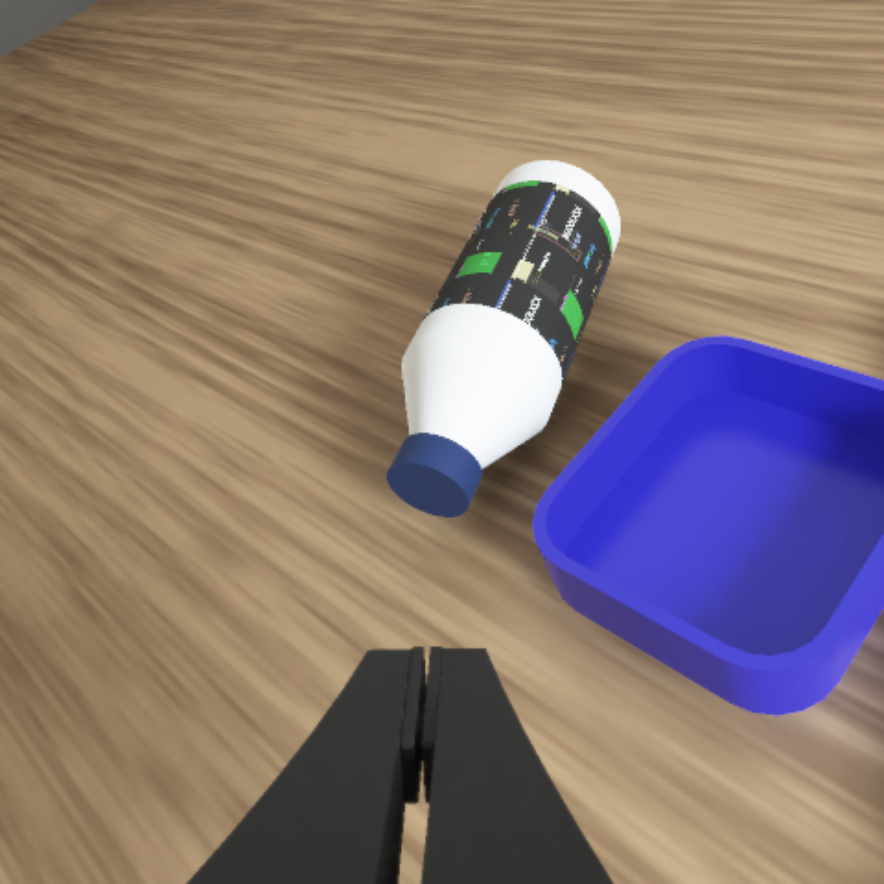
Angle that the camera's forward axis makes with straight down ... 47 deg
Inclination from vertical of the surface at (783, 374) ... 0 deg
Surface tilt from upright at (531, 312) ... 43 deg
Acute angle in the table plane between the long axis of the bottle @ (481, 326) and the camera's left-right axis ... 67 deg
